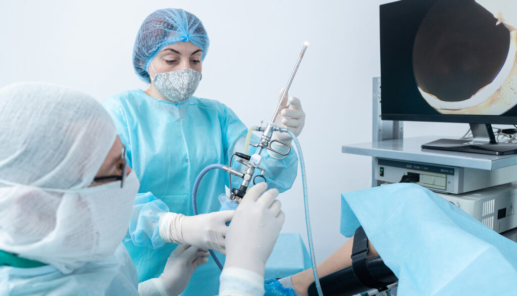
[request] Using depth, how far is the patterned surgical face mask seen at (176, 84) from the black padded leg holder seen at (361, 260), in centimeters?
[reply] 64.0 centimeters
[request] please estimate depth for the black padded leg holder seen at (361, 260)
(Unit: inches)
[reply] 43.1 inches
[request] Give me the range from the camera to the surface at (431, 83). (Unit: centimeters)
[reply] 144.4 centimeters
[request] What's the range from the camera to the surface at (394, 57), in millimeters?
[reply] 1515 millimeters
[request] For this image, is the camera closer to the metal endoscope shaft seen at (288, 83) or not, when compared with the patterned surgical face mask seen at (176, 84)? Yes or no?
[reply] yes
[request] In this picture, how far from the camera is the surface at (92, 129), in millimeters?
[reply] 774 millimeters
